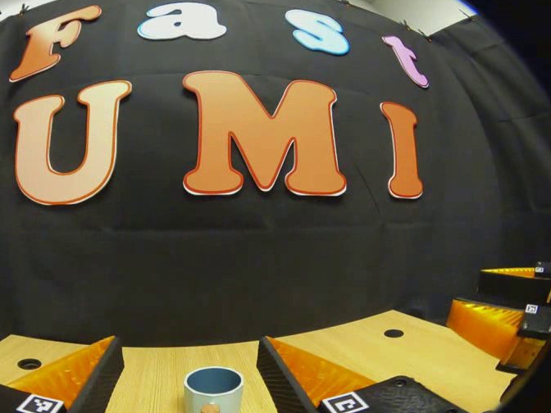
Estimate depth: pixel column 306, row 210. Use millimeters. Around 615 millimeters.
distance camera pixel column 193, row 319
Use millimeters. Around 514 millimeters.
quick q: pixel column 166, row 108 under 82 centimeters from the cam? Yep.
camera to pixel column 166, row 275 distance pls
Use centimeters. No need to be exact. Around 49 centimeters.
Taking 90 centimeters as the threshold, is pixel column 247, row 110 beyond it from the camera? Nope.
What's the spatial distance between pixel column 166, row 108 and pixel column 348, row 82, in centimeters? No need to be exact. Around 54 centimeters.
